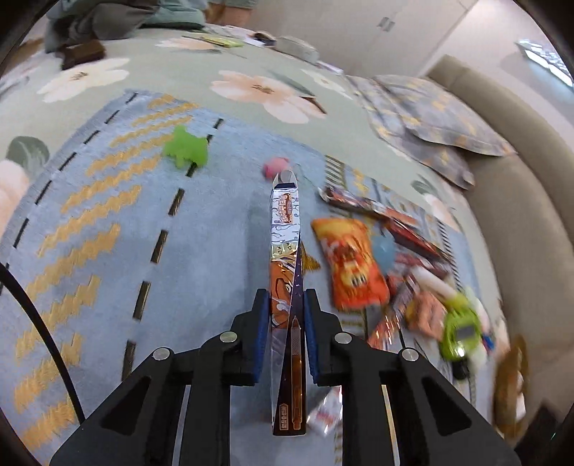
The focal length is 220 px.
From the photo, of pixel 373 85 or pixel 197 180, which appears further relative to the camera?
pixel 373 85

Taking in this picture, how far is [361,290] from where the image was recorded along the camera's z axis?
0.158 m

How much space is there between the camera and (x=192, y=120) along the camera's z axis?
0.203 meters

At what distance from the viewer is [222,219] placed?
0.530 feet

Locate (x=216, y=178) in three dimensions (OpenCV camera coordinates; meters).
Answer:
(-0.058, -0.052, 0.178)

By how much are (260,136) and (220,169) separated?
0.082 metres

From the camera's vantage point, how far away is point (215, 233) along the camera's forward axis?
153 millimetres

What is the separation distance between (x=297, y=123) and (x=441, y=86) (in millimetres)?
1227

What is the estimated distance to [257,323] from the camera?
88 mm

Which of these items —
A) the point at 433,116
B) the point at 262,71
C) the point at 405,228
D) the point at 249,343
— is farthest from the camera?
the point at 433,116

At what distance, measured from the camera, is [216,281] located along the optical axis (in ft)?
0.448

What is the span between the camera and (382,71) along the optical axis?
4.336 feet

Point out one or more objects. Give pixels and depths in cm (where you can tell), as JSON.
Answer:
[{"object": "blue patterned blanket", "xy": [108, 251], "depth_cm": 11.0}, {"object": "long snack packet", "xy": [285, 251], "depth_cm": 12.3}, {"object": "small pink toy", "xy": [276, 166]}, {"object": "green rubbery toy", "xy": [187, 149], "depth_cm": 16.2}, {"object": "floral bedspread", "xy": [258, 90], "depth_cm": 31.7}, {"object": "orange snack bag", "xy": [353, 265], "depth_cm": 16.6}]

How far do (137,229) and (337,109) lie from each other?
1.545 feet

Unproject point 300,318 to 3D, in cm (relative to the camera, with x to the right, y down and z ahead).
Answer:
(0.8, 3.9, 10.5)

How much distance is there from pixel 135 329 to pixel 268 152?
0.205 metres

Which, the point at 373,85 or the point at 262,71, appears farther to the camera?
the point at 373,85

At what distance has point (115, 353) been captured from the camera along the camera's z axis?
0.083 meters
